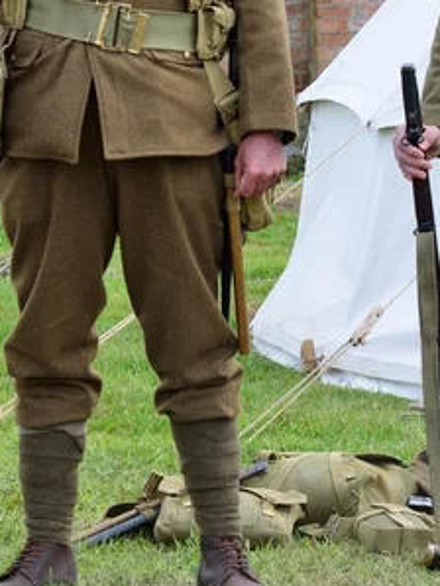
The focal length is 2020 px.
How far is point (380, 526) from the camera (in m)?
5.383
